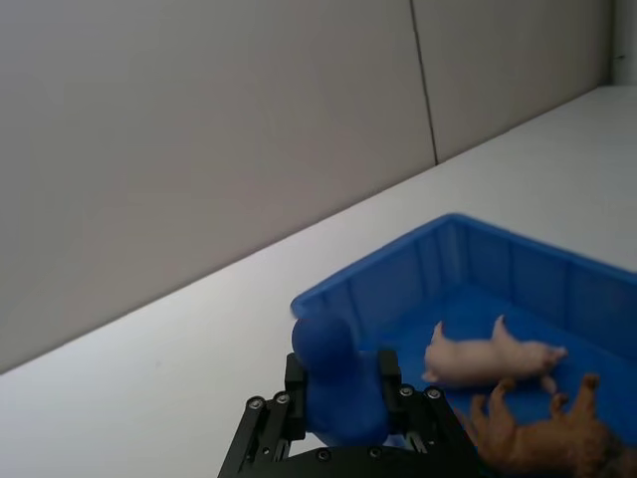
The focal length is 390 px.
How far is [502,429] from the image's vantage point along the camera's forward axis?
0.724 ft

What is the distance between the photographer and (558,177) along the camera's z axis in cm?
51.2

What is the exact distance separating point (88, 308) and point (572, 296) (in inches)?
20.80

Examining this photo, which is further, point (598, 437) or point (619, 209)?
point (619, 209)

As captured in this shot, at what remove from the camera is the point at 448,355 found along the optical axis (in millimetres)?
268

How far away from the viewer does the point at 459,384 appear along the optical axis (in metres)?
0.26

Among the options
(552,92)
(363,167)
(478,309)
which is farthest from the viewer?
(552,92)

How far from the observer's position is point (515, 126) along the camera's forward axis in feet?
2.38

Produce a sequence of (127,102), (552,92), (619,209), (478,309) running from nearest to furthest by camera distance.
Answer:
(478,309) < (619,209) < (127,102) < (552,92)

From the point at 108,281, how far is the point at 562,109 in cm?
81.4

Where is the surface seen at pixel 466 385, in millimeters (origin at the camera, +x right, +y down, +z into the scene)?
(99, 104, 265)

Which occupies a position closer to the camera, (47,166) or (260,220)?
(47,166)

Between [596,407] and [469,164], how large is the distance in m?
0.45

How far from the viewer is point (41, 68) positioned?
0.41 meters

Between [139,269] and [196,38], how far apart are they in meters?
0.30

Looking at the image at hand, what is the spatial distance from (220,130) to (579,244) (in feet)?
1.40

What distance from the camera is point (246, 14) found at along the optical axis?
475mm

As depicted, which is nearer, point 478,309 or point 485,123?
point 478,309

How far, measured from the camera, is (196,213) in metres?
0.52

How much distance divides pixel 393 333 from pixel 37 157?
1.382ft

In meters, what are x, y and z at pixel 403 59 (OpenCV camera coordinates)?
(0.125, -0.260, 0.584)

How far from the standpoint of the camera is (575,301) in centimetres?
27.1

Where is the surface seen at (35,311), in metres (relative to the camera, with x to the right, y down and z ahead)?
(-0.346, 0.095, 0.472)
